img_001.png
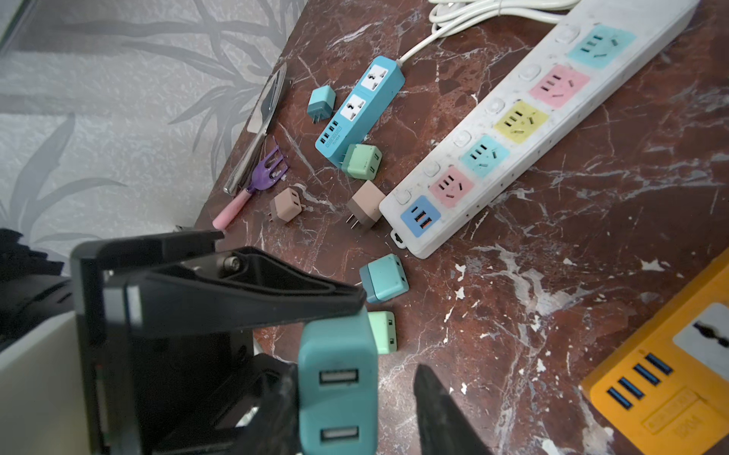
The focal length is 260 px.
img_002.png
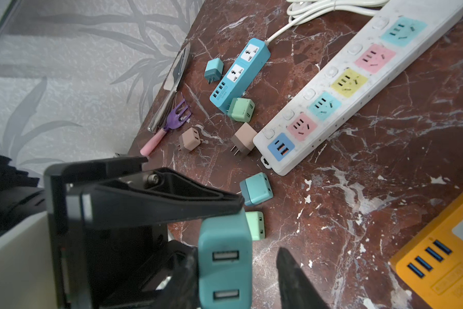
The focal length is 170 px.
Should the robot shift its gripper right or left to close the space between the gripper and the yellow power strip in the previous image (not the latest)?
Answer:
right
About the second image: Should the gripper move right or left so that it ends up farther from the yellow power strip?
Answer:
left
